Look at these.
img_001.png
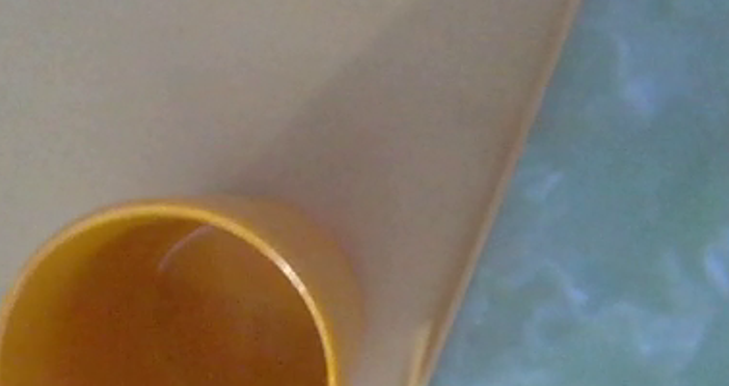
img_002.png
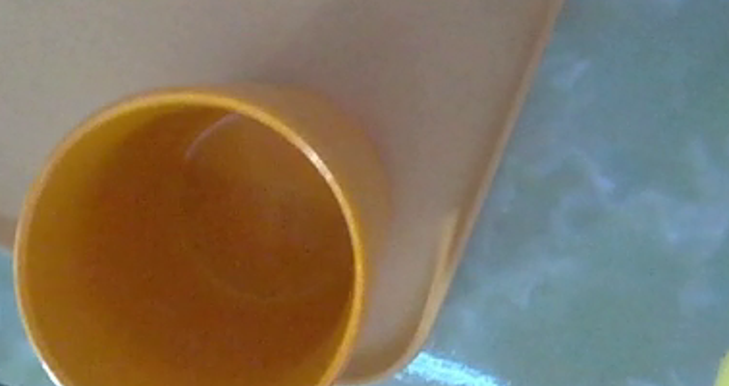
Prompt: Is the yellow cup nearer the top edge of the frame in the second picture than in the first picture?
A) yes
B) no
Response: A

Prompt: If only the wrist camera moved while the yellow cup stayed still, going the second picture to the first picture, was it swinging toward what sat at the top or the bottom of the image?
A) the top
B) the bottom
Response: A

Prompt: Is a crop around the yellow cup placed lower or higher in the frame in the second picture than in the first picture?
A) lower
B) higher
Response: B

